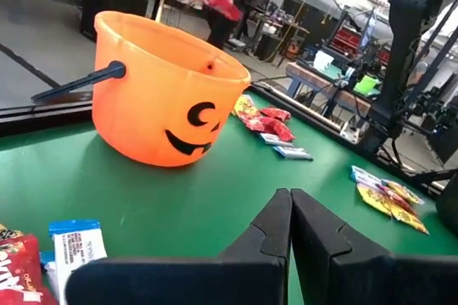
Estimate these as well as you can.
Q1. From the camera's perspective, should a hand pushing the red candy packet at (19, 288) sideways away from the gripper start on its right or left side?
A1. right

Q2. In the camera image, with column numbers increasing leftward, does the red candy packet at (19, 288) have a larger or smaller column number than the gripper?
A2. larger

